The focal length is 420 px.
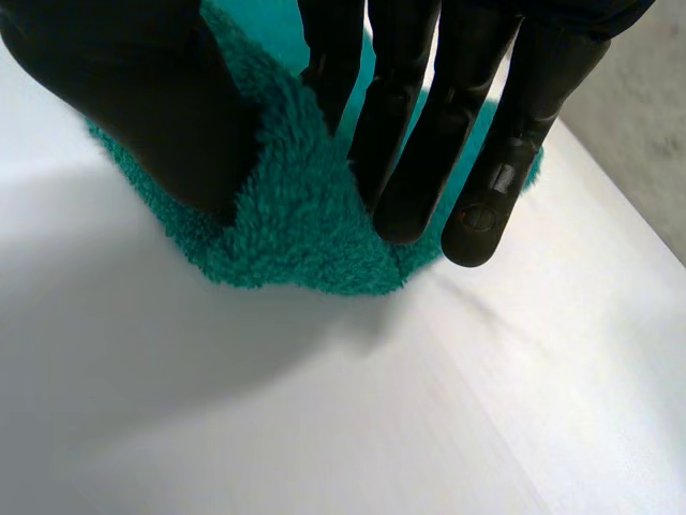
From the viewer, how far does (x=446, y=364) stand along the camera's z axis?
0.541 feet

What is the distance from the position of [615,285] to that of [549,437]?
0.206 metres

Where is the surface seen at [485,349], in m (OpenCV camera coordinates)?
(0.064, 0.042, 0.185)

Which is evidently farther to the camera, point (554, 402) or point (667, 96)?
point (667, 96)

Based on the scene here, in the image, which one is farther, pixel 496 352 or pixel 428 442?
pixel 496 352

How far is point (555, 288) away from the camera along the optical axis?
0.262 m

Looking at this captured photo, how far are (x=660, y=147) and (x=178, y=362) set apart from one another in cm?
64.8

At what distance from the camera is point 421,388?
15.0cm

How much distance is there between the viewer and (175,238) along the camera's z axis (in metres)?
0.126

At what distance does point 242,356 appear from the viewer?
0.118 meters

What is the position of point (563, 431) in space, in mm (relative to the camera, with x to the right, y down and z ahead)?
(99, 78, 185)

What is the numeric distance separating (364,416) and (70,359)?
0.082 metres

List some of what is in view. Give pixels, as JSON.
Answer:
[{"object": "towel", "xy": [301, 215]}]

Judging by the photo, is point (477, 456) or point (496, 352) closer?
point (477, 456)

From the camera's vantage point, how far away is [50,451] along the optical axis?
85mm

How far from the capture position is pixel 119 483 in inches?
3.46

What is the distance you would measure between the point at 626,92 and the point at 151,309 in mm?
652

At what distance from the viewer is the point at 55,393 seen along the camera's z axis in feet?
0.296
